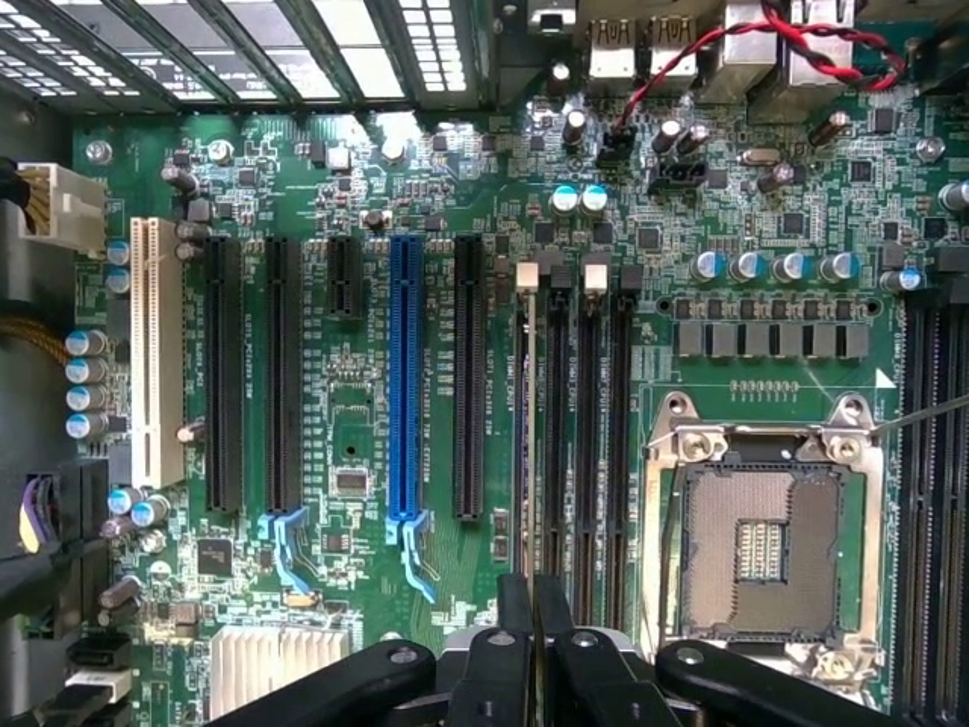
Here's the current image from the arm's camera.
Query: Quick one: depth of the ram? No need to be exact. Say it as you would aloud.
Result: Nineteen centimetres.
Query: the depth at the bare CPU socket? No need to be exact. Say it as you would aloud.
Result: Nineteen centimetres.
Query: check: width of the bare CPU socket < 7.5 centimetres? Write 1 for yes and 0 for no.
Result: 1
